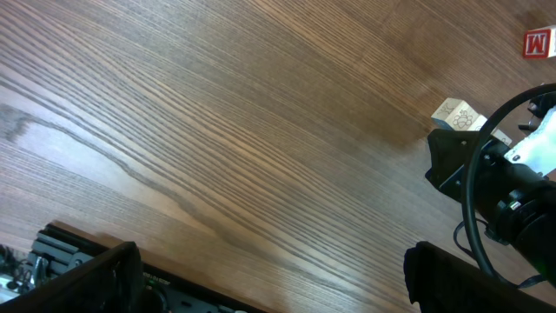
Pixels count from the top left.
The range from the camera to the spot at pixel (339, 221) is 38.5cm.
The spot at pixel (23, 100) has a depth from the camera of 30.6cm.
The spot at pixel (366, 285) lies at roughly 42.2cm from the camera.
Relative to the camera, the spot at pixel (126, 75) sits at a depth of 30.7cm.
